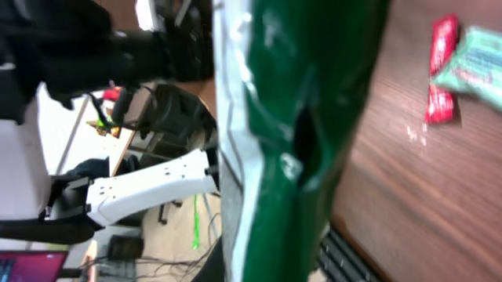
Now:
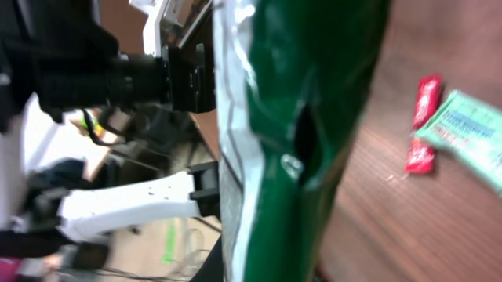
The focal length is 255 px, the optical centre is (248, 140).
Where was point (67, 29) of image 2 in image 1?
[58, 5]
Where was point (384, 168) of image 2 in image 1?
[401, 123]
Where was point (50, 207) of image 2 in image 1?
[77, 195]
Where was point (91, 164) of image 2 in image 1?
[112, 162]
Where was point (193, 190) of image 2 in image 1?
[208, 166]
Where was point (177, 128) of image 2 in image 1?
[190, 118]
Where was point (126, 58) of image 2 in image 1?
[124, 35]
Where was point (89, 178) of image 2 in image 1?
[111, 173]
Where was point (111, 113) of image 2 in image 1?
[125, 110]
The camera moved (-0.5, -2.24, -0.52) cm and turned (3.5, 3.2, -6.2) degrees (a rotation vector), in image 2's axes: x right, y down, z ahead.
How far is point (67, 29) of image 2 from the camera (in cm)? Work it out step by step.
Same point in image 1: (58, 5)
Lens distortion: small
Without the rotation = (58, 5) rotated by (-3.5, -3.2, 6.2) degrees = (57, -1)
Parallax in y = -1 - 29 = -30 px
Pixels from centre = -1 - 140 = -141 px
Depth = (focal length × move down - pixels from centre × move ahead) / parallax = (255 × (-2.24) - (-141) × (-0.52)) / (-30) = (-571.2 - 73.32) / (-30) = -644.52 / (-30) = 21.5 cm
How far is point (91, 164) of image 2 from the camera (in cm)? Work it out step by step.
Same point in image 1: (112, 162)
Lens distortion: small
Without the rotation = (112, 162) rotated by (-3.5, -3.2, 6.2) degrees = (90, 163)
Parallax in x = 90 - 91 = -1 px, too small to triangulate
Depth ≈ 206.8 cm
